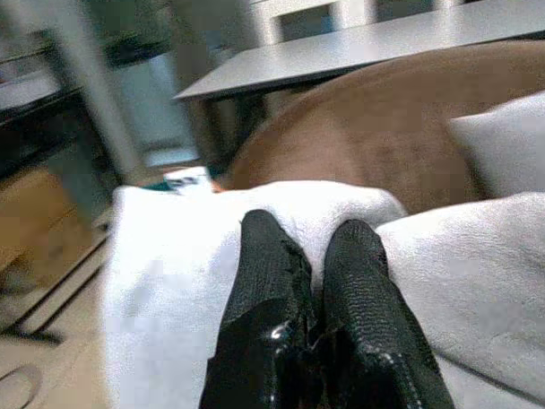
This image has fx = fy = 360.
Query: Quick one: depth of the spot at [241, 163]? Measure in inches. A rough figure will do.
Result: The depth is 25 inches.
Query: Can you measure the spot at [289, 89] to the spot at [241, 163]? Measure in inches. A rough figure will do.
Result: I get 13 inches.
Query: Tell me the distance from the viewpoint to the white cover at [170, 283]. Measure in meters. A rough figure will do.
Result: 0.11 meters, roughly.
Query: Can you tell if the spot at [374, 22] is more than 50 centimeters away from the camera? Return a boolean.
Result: true
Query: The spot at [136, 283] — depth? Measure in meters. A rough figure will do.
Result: 0.12 meters.
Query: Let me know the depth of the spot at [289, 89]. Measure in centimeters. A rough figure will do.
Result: Estimated at 87 centimeters.
